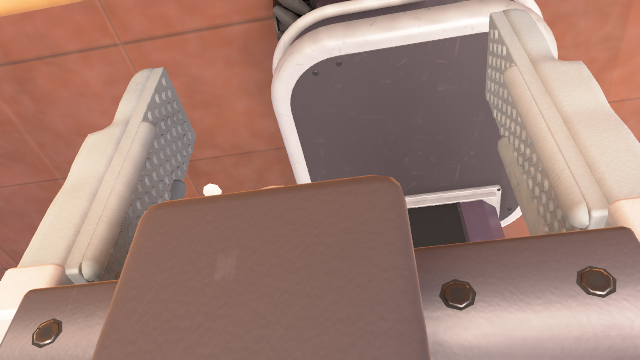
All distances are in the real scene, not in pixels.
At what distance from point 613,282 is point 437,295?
0.02 meters

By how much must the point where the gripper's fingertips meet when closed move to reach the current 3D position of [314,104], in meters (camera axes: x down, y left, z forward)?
(-0.077, 0.010, 0.564)

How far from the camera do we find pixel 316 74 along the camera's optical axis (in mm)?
684

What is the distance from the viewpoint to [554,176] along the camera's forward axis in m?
0.10

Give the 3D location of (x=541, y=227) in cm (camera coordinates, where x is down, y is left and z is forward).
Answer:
(1.1, -5.0, 11.3)

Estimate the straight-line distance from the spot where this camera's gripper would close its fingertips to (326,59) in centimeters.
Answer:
52.9

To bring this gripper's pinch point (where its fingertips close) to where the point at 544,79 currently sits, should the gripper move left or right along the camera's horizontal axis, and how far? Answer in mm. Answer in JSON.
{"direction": "right", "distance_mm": 48}

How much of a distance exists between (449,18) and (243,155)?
608mm

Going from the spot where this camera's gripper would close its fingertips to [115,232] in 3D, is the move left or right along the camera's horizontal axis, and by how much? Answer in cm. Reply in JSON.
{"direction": "left", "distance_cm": 4.7}

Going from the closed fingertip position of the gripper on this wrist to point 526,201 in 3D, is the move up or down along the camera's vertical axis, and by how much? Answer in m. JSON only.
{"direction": "down", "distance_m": 0.036}

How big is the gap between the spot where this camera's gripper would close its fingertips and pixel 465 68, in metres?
0.57

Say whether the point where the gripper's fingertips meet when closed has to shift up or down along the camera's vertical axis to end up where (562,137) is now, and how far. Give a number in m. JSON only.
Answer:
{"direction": "down", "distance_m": 0.022}

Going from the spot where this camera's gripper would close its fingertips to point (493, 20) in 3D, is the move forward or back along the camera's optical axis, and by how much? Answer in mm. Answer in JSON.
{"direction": "back", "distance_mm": 19}

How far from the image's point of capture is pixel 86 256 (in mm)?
101

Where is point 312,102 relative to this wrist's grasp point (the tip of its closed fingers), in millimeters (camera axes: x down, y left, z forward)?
(-80, 13, 562)

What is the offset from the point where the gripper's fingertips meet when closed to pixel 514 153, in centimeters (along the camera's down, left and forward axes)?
(2.4, -4.8, -2.6)

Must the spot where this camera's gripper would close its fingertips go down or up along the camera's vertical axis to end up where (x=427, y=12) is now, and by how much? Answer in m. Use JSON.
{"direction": "up", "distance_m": 0.183}

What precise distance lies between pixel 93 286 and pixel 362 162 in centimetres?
72.5

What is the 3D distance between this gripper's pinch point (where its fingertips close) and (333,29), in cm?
53.0

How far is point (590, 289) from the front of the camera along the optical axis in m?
0.07
